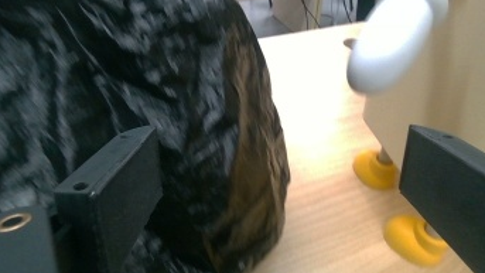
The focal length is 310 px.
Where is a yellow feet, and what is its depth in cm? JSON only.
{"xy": [420, 248], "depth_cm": 24.1}
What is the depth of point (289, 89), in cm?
44.6
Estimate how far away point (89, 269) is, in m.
0.064
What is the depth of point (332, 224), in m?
0.276
